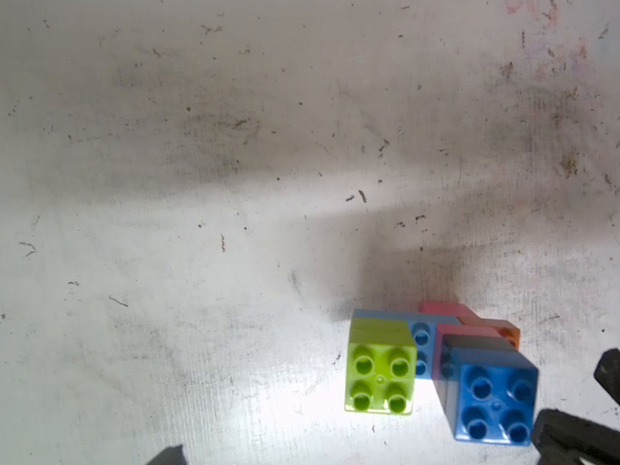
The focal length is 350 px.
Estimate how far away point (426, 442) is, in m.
0.266
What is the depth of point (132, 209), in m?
0.221
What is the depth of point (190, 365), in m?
0.236
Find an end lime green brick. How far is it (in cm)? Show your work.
Pixel: (382, 346)
Endpoints: (347, 364), (415, 368)
Apparent size = sqrt((415 - 347)^2 + (368 - 364)^2) = 68 px
Physical size: about 3.4 cm
Depth = focal length * physical size / apparent size = 350 * 3.4 / 68 = 17.5 cm
